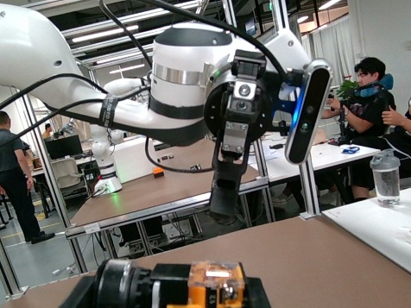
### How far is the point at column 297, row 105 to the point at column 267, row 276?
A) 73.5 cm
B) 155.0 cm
A

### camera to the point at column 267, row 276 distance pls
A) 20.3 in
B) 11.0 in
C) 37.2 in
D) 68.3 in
C

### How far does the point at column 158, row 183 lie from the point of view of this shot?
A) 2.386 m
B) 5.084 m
A

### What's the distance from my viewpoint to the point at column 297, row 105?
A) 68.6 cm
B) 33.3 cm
B

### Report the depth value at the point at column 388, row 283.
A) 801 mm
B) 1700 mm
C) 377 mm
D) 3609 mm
A

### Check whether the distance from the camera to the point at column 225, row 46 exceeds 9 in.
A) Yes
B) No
A

